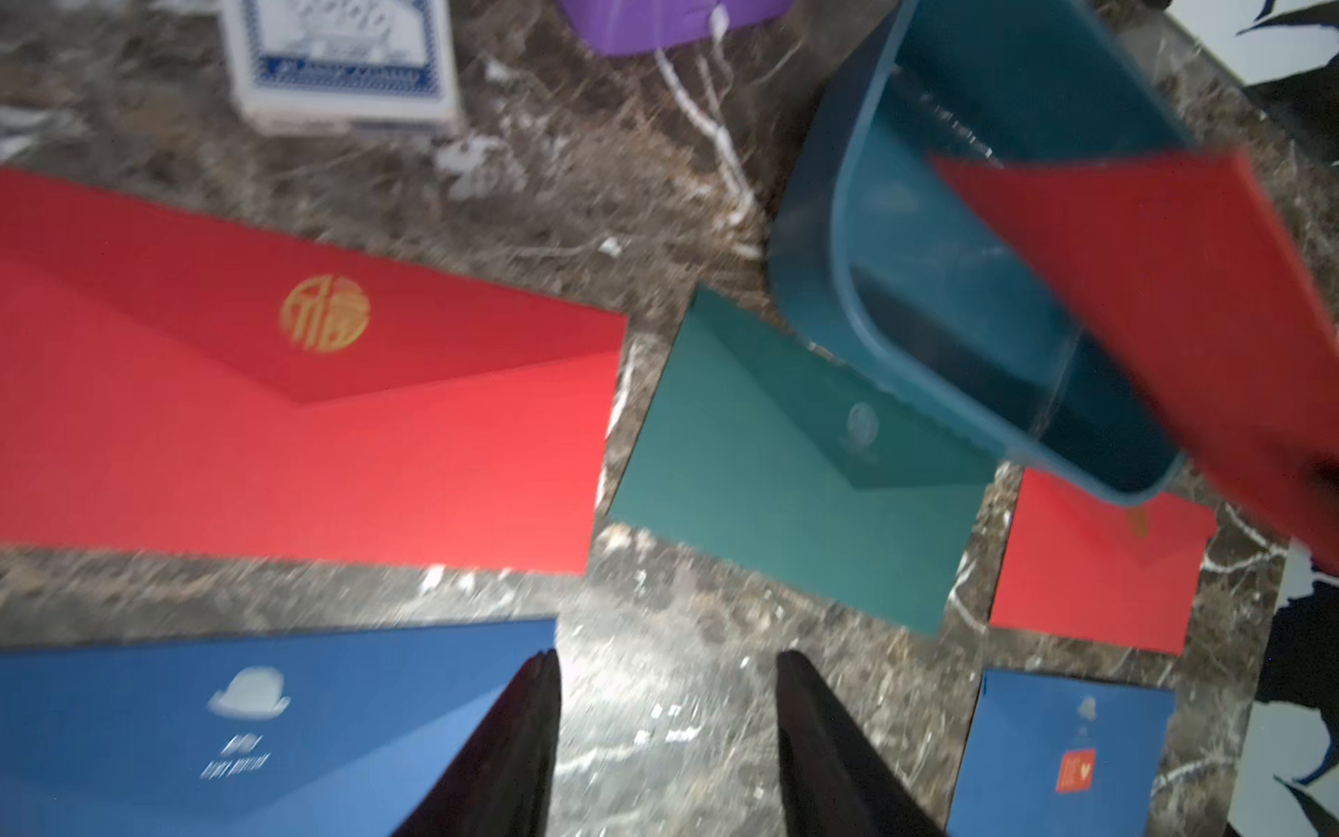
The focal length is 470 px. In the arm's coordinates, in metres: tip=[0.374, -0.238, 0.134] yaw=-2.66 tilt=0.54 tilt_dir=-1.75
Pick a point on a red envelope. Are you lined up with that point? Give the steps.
Red envelope: at (262, 393)
Where the gripper would land: (564, 515)
Gap right in the image ≈ -0.107 m
Gap up in the image ≈ 0.052 m
Image right, in the arm's axes = (cos(yaw), sin(yaw)) = (cos(-2.66), sin(-2.66)) = (-0.886, -0.463)
Image up, in the arm's axes = (-sin(yaw), cos(yaw)) = (0.463, -0.886)
Move = gap right · image right + gap up · image up = -0.107 · (-0.886, -0.463) + 0.052 · (0.463, -0.886) = (0.119, 0.003) m
Target = tip + move = (0.374, -0.238) + (0.119, 0.003) = (0.493, -0.235) m
Distance to move = √(0.119² + 0.003²) = 0.119 m
Lined up (within 0.02 m)? 0.119 ≥ 0.02, so no
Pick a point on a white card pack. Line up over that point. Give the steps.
White card pack: at (332, 65)
Where the gripper would land: (564, 515)
Gap right in the image ≈ -0.077 m
Gap up in the image ≈ 0.153 m
Image right, in the arm's axes = (cos(yaw), sin(yaw)) = (cos(-2.66), sin(-2.66)) = (-0.886, -0.463)
Image up, in the arm's axes = (-sin(yaw), cos(yaw)) = (0.463, -0.886)
Move = gap right · image right + gap up · image up = -0.077 · (-0.886, -0.463) + 0.153 · (0.463, -0.886) = (0.139, -0.100) m
Target = tip + move = (0.374, -0.238) + (0.139, -0.100) = (0.513, -0.338) m
Distance to move = √(0.139² + (-0.100)²) = 0.171 m
Lined up before the move (within 0.02 m)? 0.171 ≥ 0.02, so no
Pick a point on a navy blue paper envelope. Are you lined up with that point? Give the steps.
Navy blue paper envelope: at (262, 736)
Where the gripper would land: (564, 515)
Gap right in the image ≈ -0.112 m
Gap up in the image ≈ -0.068 m
Image right, in the arm's axes = (cos(yaw), sin(yaw)) = (cos(-2.66), sin(-2.66)) = (-0.886, -0.463)
Image up, in the arm's axes = (-sin(yaw), cos(yaw)) = (0.463, -0.886)
Move = gap right · image right + gap up · image up = -0.112 · (-0.886, -0.463) + (-0.068) · (0.463, -0.886) = (0.068, 0.112) m
Target = tip + move = (0.374, -0.238) + (0.068, 0.112) = (0.442, -0.126) m
Distance to move = √(0.068² + 0.112²) = 0.131 m
Lined up (within 0.02 m)? 0.131 ≥ 0.02, so no
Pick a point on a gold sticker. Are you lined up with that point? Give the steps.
Gold sticker: at (328, 306)
Where the gripper would land: (564, 515)
Gap right in the image ≈ -0.085 m
Gap up in the image ≈ 0.082 m
Image right, in the arm's axes = (cos(yaw), sin(yaw)) = (cos(-2.66), sin(-2.66)) = (-0.886, -0.463)
Image up, in the arm's axes = (-sin(yaw), cos(yaw)) = (0.463, -0.886)
Move = gap right · image right + gap up · image up = -0.085 · (-0.886, -0.463) + 0.082 · (0.463, -0.886) = (0.113, -0.033) m
Target = tip + move = (0.374, -0.238) + (0.113, -0.033) = (0.487, -0.271) m
Distance to move = √(0.113² + (-0.033)²) = 0.118 m
Lined up (within 0.02 m)? 0.118 ≥ 0.02, so no
